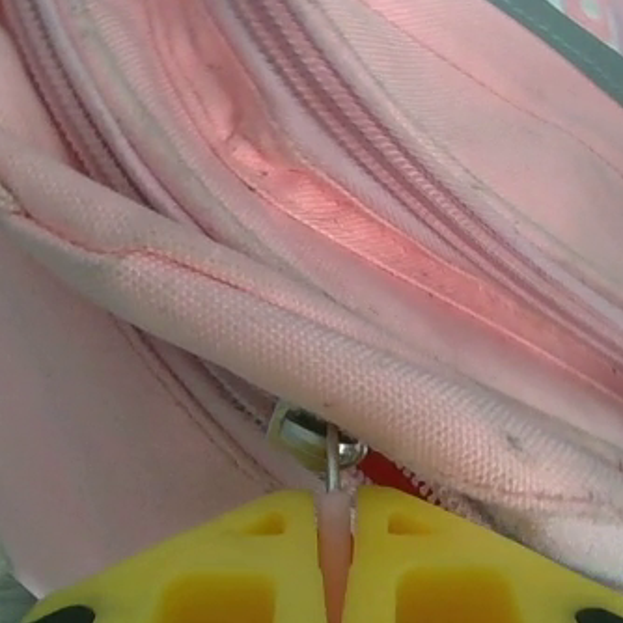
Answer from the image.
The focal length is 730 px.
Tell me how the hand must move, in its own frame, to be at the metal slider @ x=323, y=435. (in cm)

0.1 cm left, 0.9 cm up, 0.8 cm forward

